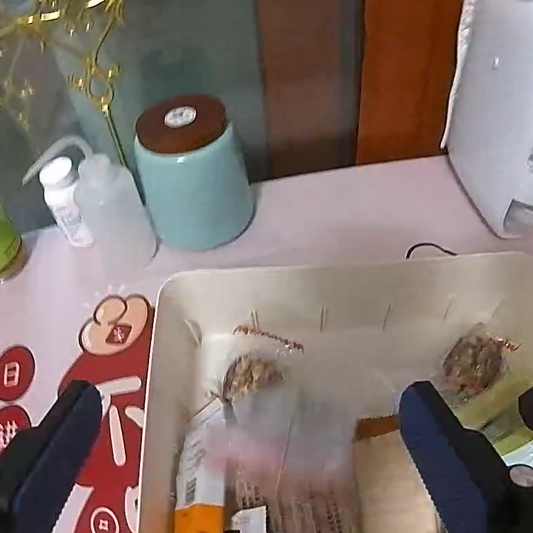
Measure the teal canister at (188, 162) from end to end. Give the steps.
Real size ~ 16.1 cm
Edge pixels: (170, 98), (214, 247)
Size in pixels = sqrt((214 - 170)**2 + (247 - 98)**2) = 155 px
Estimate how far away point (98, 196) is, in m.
0.375
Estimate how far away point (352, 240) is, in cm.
44.6
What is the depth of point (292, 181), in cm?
51.0
